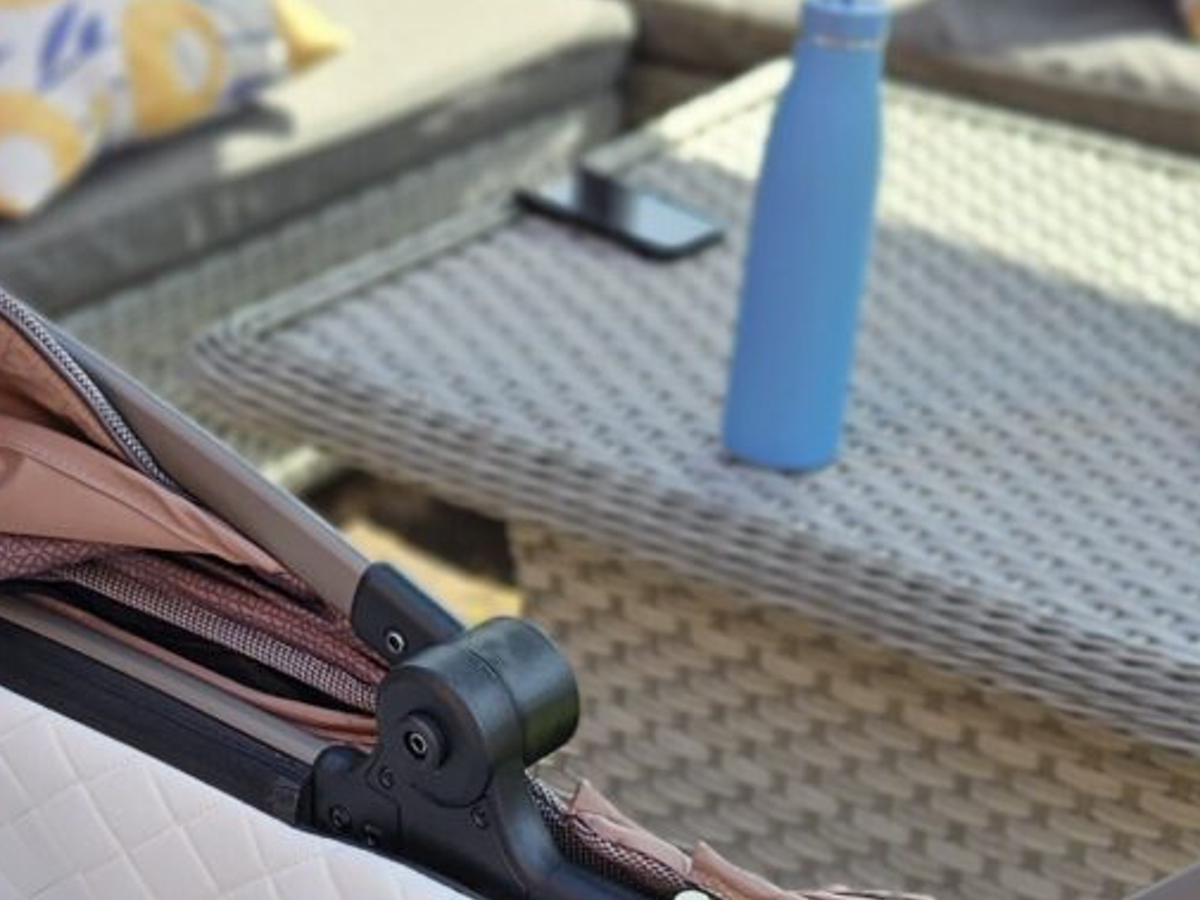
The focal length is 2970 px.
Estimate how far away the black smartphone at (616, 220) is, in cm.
242.8
